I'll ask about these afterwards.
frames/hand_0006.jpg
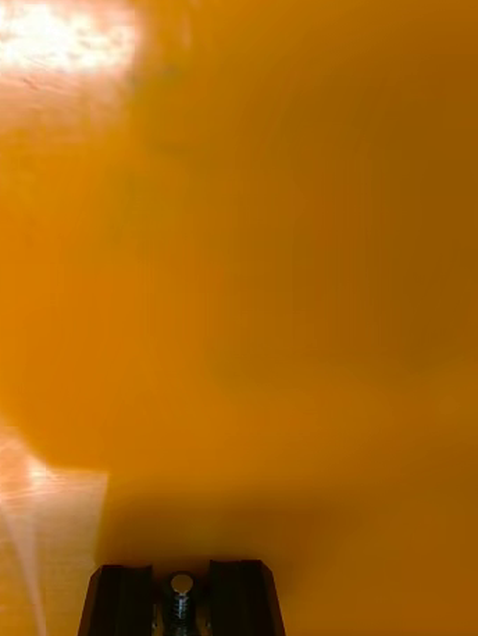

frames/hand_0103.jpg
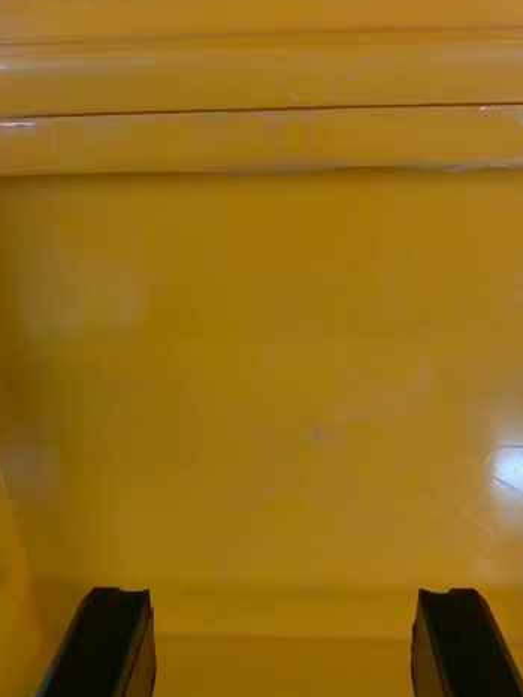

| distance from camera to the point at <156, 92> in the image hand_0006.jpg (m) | 0.064 |
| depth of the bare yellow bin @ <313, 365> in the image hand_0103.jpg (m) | 0.257 |
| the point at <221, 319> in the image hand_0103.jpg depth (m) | 0.250 |
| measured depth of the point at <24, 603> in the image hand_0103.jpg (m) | 0.328 |
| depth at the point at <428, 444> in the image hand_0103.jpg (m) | 0.271 |
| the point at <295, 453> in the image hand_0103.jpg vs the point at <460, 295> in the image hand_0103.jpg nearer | point at <460, 295> in the image hand_0103.jpg |
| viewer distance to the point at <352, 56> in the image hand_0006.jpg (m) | 0.065 |
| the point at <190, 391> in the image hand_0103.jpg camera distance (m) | 0.268 |
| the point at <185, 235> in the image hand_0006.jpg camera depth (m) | 0.071 |
